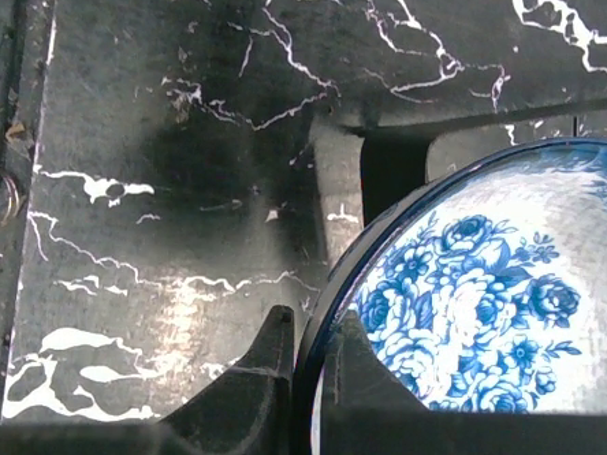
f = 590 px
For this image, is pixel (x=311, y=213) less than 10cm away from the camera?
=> No.
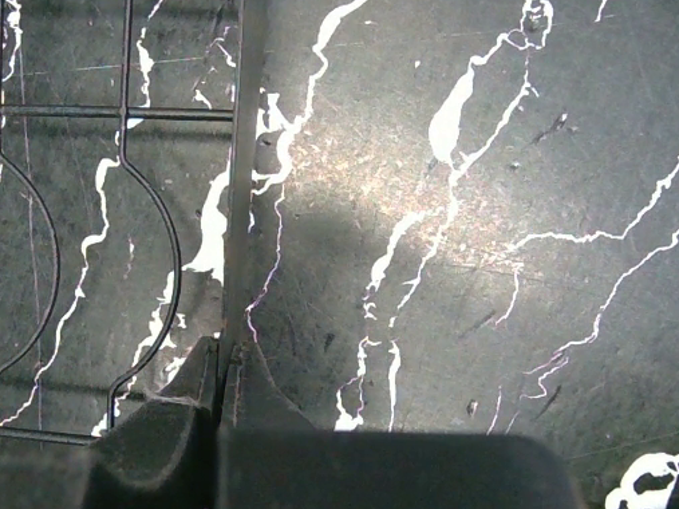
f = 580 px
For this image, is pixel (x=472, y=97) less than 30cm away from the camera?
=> Yes.
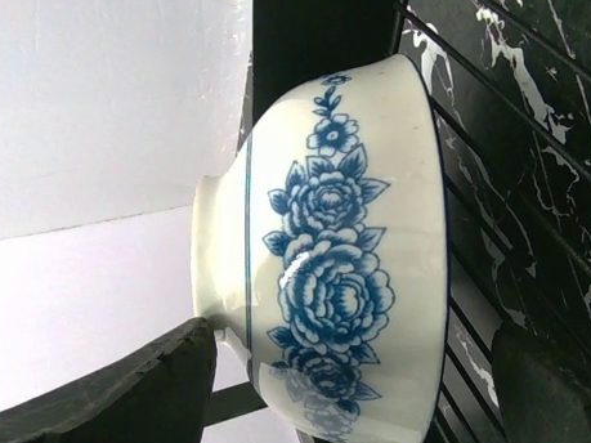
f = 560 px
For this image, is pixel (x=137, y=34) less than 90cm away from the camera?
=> Yes.
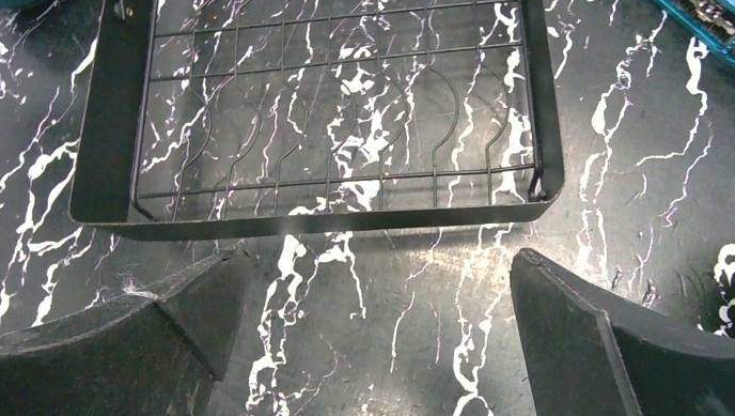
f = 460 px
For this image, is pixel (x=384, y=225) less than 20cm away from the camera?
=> No.
